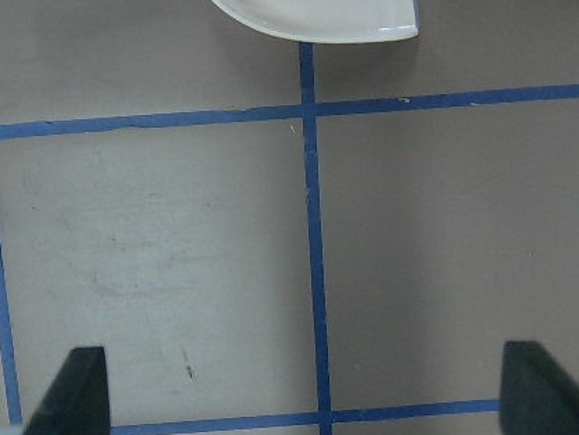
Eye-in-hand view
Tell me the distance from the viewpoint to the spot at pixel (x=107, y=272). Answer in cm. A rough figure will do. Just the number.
48

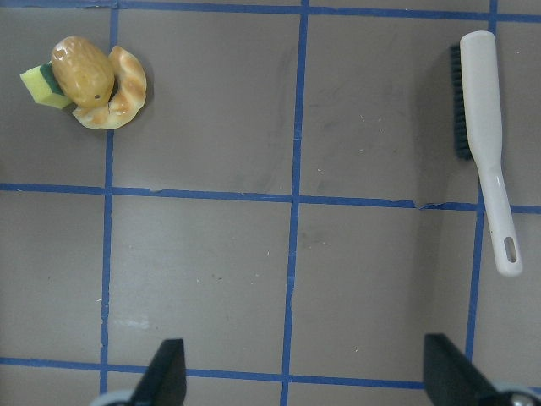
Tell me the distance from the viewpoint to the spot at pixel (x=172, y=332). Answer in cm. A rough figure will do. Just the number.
52

